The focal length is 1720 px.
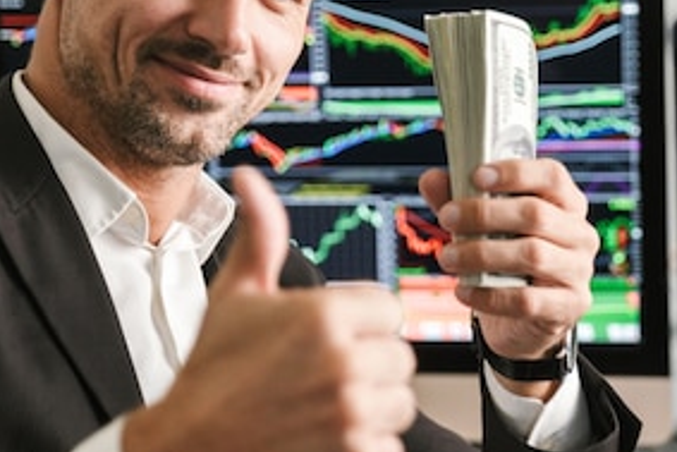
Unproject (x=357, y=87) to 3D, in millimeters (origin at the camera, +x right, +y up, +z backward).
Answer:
(20, 147, -1829)

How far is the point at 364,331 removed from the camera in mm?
774

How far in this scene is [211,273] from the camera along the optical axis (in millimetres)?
1396

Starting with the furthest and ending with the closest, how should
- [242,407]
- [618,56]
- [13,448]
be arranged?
1. [618,56]
2. [13,448]
3. [242,407]

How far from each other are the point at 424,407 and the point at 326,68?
0.38m

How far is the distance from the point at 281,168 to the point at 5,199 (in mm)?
629

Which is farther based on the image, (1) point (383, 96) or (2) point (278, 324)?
(1) point (383, 96)

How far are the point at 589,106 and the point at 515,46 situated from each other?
2.01ft

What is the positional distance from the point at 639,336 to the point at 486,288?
58cm

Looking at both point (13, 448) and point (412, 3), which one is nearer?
point (13, 448)

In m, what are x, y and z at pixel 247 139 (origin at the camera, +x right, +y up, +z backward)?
(-0.10, 0.09, -1.86)

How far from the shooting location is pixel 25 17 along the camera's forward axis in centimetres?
191

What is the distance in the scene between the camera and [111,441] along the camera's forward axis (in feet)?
2.73

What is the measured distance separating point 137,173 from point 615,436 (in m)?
0.43

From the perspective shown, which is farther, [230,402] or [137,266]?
[137,266]

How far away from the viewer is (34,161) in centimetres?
129

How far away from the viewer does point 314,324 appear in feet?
2.49

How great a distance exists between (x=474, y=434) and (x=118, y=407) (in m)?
0.71

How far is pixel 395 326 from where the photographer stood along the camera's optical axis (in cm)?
81

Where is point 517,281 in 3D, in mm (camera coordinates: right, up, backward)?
(128, -39, -1223)

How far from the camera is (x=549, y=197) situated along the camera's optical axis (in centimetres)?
120

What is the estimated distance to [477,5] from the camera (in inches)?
71.1

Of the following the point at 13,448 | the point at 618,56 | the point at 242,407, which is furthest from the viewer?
the point at 618,56
